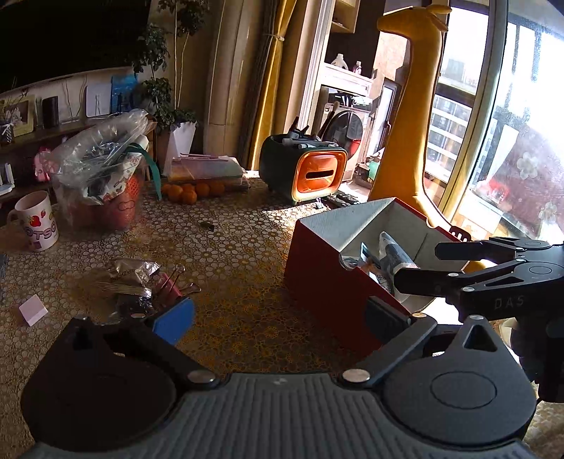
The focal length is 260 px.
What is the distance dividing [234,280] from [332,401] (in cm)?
36.0

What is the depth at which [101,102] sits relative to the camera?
4.480 feet

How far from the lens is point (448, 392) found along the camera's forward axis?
0.05 meters

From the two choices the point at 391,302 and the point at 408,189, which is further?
the point at 408,189

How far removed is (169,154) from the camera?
5.341ft

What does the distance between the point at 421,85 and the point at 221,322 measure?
862 millimetres

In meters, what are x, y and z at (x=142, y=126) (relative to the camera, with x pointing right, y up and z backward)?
(-0.267, 0.213, -0.439)

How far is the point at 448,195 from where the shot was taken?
105.6 centimetres

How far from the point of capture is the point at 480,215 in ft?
5.73

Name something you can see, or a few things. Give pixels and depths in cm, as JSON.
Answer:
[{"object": "patterned tabletop", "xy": [229, 268], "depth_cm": 41.9}]

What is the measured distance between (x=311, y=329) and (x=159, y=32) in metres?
1.81

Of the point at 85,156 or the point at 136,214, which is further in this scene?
the point at 136,214

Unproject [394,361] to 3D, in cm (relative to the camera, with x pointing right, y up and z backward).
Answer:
(3.3, -3.6, -6.3)

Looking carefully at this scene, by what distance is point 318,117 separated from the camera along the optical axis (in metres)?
1.79

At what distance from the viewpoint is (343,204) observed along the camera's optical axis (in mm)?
654

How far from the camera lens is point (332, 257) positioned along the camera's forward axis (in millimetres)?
326

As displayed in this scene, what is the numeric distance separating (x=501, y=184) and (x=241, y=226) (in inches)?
85.88

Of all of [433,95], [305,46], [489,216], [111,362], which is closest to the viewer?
[111,362]
